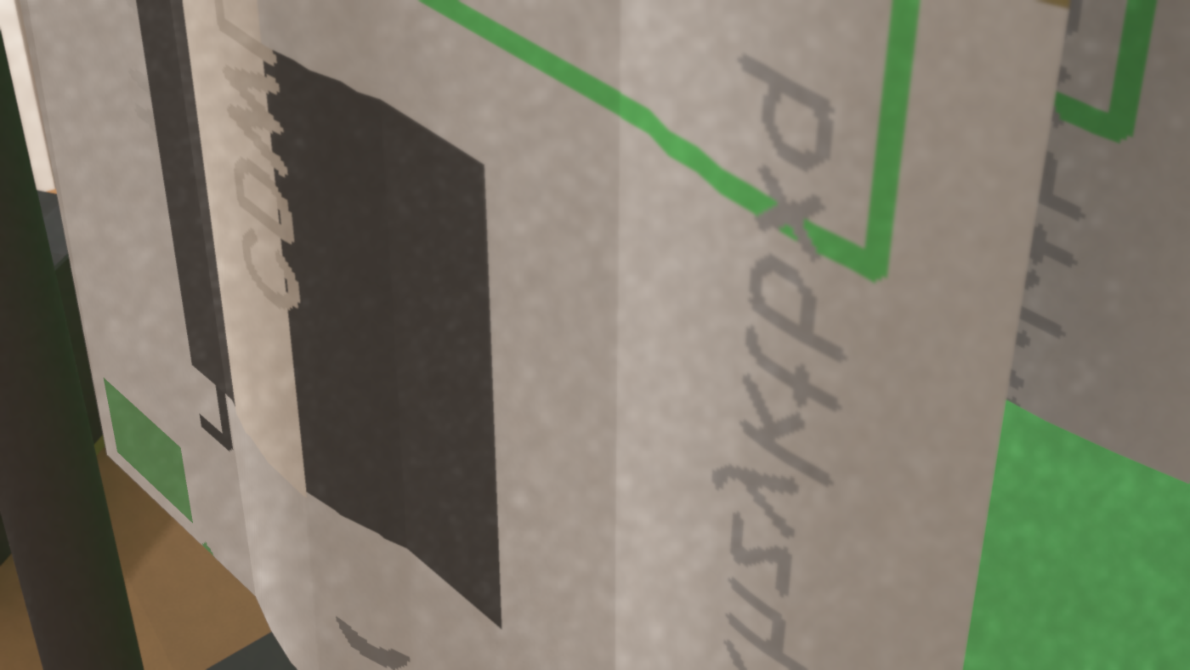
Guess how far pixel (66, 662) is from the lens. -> It's 18.4 inches away.
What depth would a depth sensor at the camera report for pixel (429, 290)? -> Approximately 8.9 inches.
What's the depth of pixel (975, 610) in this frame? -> That's 17.9 inches.
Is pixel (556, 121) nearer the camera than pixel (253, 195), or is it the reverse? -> I'd say pixel (556, 121).
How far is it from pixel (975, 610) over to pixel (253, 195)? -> About 10.3 inches, straight-line.
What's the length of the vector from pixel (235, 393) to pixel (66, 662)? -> It comes to 8.4 inches.
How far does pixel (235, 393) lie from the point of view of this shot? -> 11.1 inches or so.
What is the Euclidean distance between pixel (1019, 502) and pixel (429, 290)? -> Somewhere around 9.2 inches.
